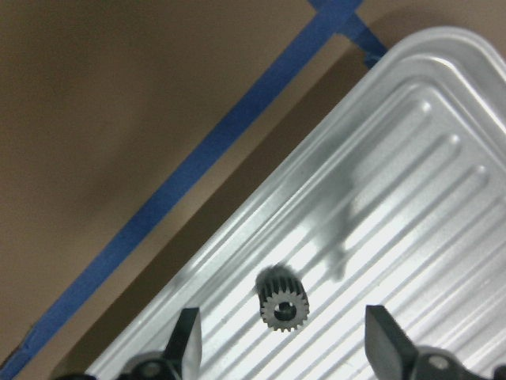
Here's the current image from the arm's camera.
Where along the depth axis is the small toothed bearing gear, counting from the camera?
Answer:
6.1in
Where along the depth axis is the ribbed metal tray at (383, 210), counting from the camera?
Answer:
6.3in
With respect to the gripper, is the ribbed metal tray located on the left or on the right?
Answer:
Right
